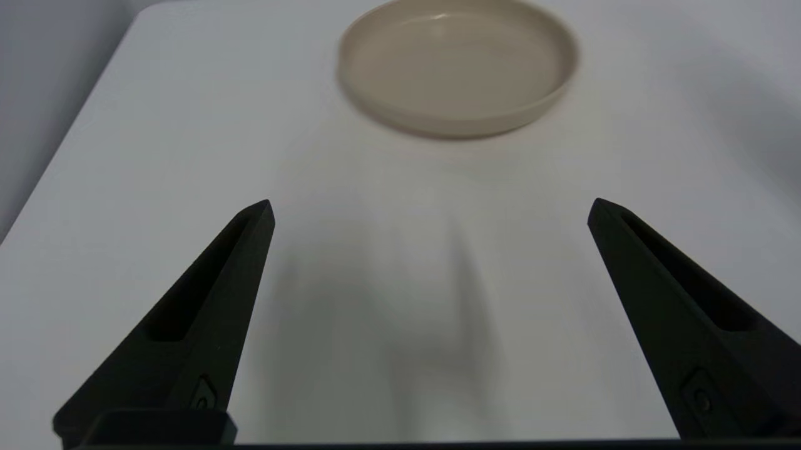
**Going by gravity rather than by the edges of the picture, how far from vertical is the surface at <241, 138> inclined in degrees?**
about 90°

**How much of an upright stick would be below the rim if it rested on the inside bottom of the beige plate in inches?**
about 1.0 inches

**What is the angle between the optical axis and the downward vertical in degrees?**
about 38°

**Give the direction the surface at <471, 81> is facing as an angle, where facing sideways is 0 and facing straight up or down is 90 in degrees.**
about 88°

